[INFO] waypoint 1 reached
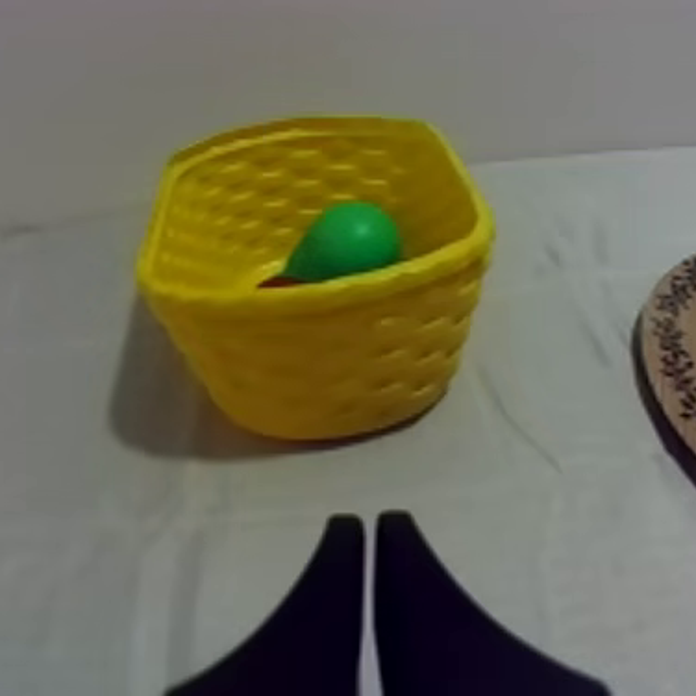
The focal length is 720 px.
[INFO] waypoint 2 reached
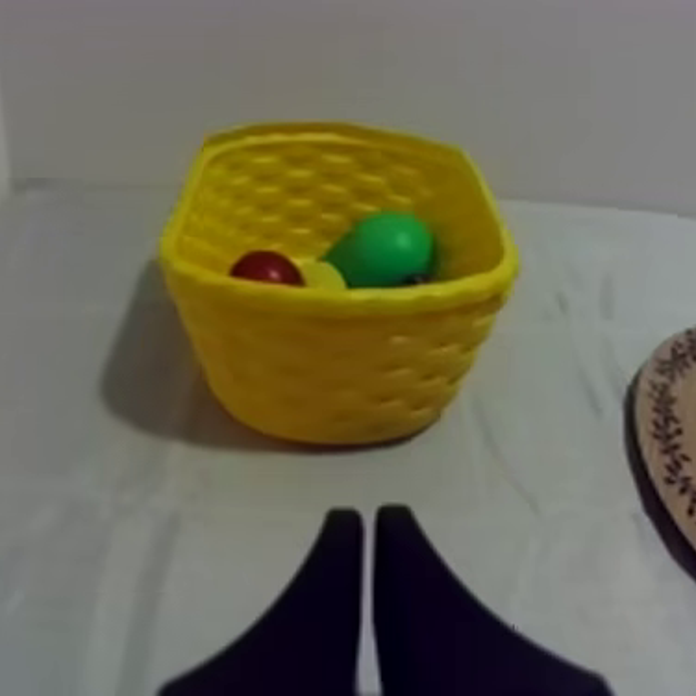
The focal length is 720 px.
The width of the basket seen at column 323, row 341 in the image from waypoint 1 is 16.9 cm.
